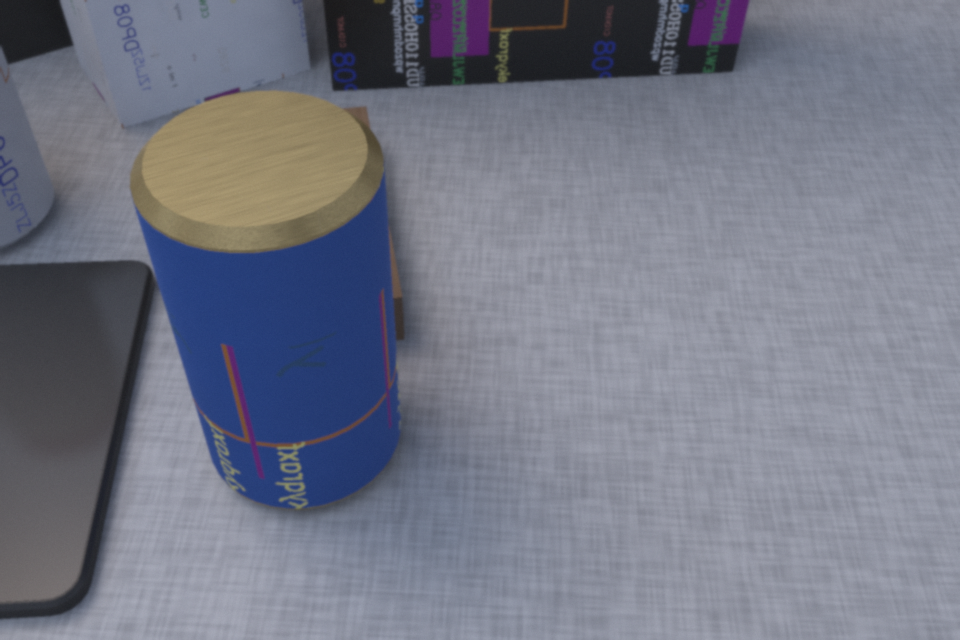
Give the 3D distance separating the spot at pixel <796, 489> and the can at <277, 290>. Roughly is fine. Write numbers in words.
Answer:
nineteen centimetres
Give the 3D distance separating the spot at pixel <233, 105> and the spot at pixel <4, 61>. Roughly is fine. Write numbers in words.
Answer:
sixteen centimetres
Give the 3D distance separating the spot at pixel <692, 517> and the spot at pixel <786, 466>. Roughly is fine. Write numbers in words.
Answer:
four centimetres
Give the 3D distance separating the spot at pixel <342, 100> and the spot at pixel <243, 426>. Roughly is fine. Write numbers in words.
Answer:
twenty-four centimetres
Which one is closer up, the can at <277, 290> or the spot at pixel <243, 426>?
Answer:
the can at <277, 290>
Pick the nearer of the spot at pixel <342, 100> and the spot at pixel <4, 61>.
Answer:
the spot at pixel <4, 61>
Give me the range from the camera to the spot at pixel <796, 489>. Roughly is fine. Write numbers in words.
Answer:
thirty-four centimetres
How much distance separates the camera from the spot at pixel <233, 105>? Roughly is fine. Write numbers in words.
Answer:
twenty-seven centimetres
